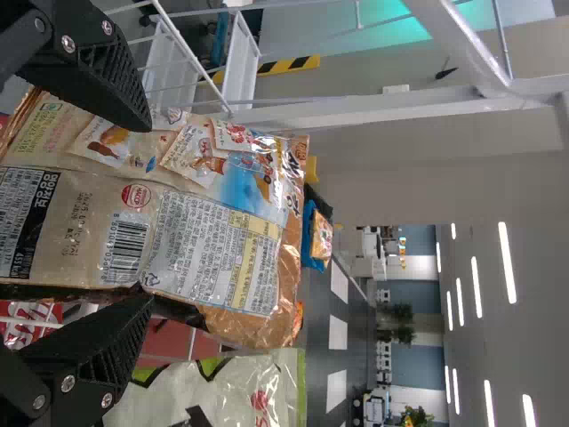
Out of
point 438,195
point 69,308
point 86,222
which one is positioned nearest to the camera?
point 86,222

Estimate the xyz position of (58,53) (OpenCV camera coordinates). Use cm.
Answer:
(-6.5, -4.5, 9.8)

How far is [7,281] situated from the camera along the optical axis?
0.169m

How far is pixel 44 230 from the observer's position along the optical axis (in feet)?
0.578

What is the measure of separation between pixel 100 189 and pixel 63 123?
0.055m

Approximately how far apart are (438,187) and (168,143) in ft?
5.401

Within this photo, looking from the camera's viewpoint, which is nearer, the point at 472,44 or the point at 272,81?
the point at 472,44

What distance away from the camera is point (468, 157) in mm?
1447

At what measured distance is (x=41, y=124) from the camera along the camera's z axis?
206 mm

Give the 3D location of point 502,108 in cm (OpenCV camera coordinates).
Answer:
(15.7, -7.5, 25.4)

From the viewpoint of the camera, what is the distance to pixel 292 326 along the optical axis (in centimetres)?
23.1

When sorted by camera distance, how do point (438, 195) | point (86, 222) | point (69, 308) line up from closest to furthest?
point (86, 222)
point (69, 308)
point (438, 195)

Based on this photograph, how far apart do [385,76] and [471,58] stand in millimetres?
1617

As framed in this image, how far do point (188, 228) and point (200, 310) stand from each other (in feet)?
0.159

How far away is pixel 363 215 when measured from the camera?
6.653 feet

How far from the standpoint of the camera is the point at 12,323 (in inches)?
9.11

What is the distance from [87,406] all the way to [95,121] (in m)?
0.163

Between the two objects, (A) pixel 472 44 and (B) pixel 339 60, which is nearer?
(A) pixel 472 44

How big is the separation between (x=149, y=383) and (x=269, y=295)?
81mm

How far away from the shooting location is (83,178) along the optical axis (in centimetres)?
19.0

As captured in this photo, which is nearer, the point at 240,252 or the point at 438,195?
the point at 240,252

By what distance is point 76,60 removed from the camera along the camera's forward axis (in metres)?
0.104

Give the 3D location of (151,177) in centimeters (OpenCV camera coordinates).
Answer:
(-7.9, -2.0, 20.3)
